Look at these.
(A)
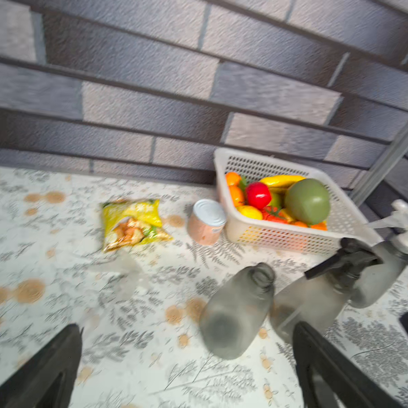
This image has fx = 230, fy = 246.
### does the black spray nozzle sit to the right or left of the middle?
right

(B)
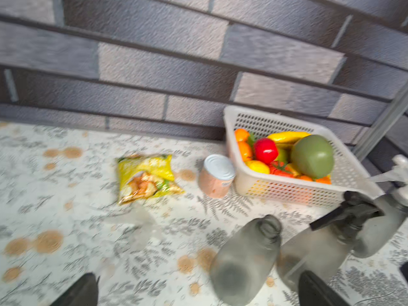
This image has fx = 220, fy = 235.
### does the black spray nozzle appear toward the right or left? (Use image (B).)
right

